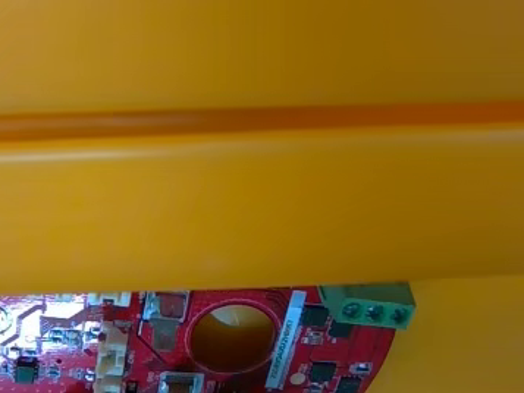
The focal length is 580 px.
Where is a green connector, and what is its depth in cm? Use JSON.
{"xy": [376, 304], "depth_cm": 11.1}
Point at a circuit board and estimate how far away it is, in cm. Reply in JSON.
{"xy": [159, 368], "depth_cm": 12.7}
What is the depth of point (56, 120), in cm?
4.9
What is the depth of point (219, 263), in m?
0.053
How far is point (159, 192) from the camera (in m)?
0.050
